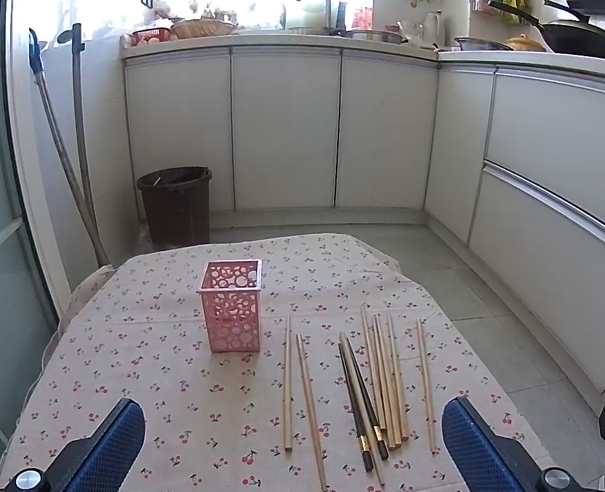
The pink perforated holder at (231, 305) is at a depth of 17.3 inches.
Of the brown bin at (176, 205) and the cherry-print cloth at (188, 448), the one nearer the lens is the cherry-print cloth.
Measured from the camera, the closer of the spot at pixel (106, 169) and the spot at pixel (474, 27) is the spot at pixel (106, 169).
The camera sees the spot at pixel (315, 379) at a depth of 16.9 inches.
